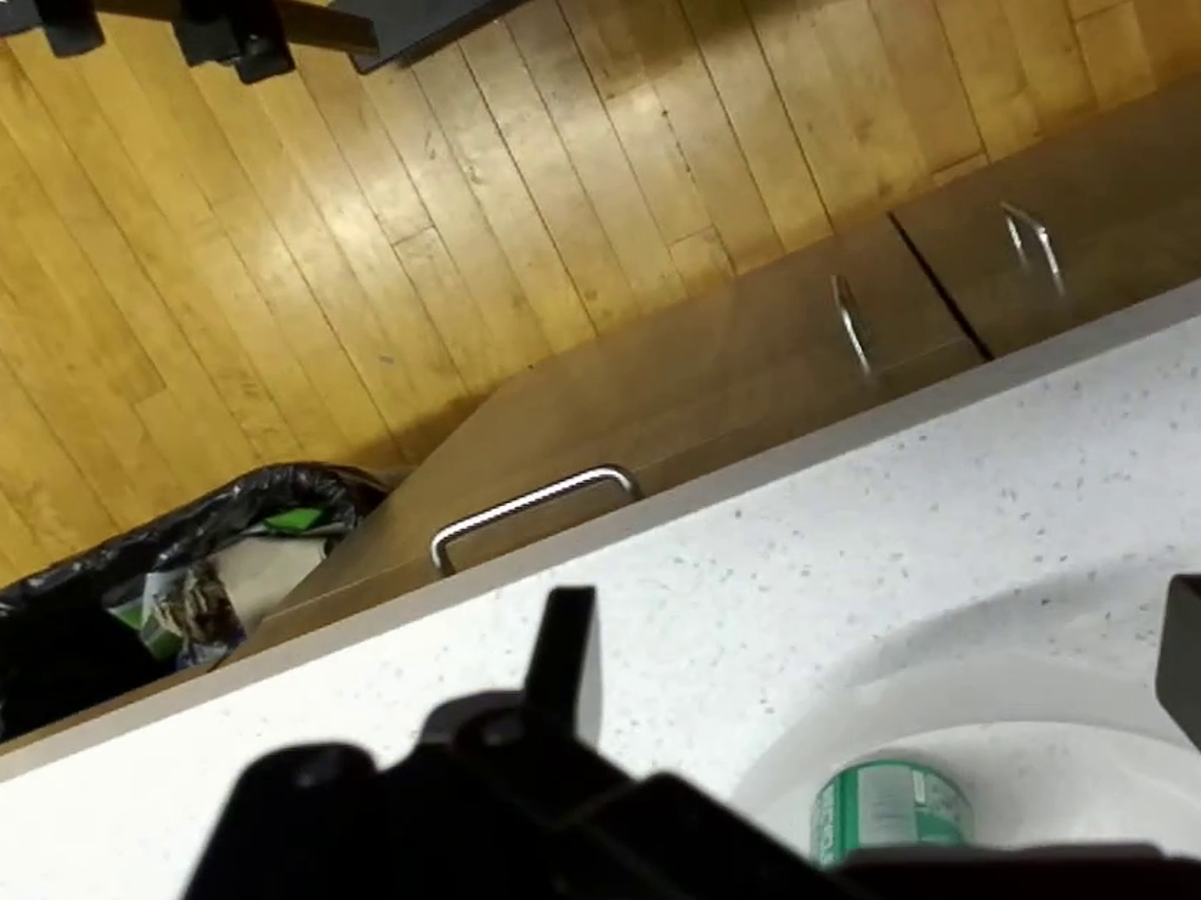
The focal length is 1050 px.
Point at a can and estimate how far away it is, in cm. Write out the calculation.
Location: (890, 807)
Opposite edges: (812, 818), (965, 796)
Span in the image = sqrt((965 - 812)^2 + (818 - 796)^2) = 155 px
Real span ≈ 5.3 cm
Depth = focal length * real span / span in the image = 1050 * 5.3 / 155 = 35.9 cm
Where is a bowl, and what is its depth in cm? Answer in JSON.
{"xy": [1034, 692], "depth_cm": 35.4}
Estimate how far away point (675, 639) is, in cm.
36.2
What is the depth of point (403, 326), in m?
1.213
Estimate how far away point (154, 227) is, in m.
1.192
